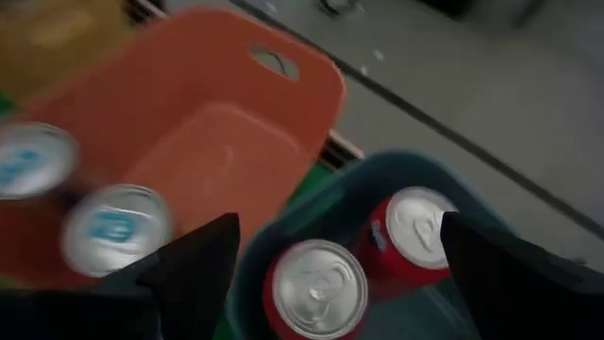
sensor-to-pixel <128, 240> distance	16.7 centimeters
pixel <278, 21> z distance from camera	170.7 centimeters
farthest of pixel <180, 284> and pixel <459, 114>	pixel <459, 114>
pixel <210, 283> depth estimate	8.3 centimeters
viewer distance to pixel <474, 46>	178.1 centimeters
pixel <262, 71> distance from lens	33.2 centimeters
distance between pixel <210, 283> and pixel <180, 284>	1.6 centimeters
